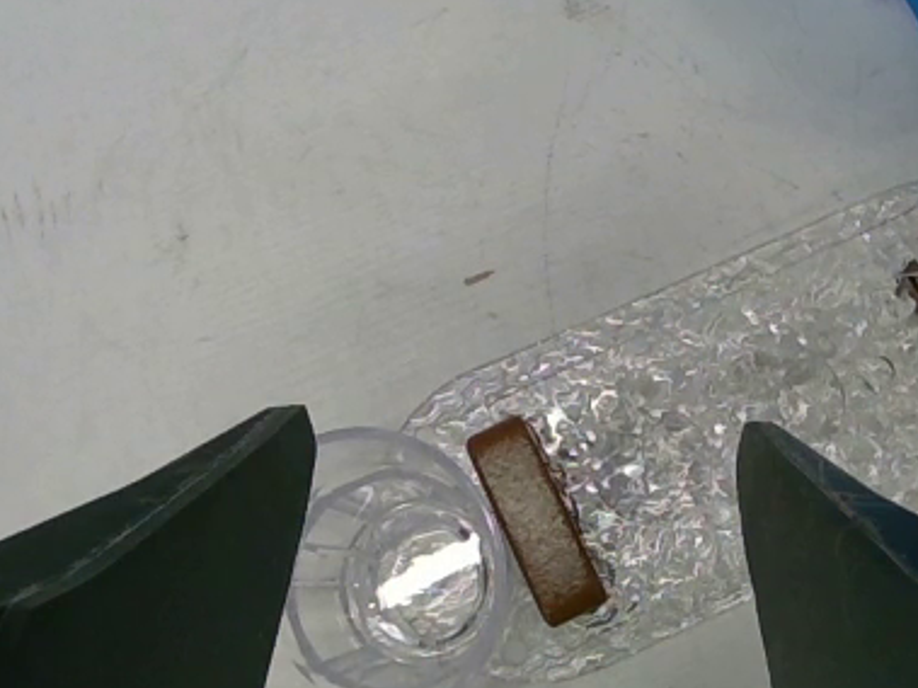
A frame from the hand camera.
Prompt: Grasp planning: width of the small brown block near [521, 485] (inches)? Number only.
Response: 0.8

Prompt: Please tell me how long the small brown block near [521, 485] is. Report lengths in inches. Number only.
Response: 2.3

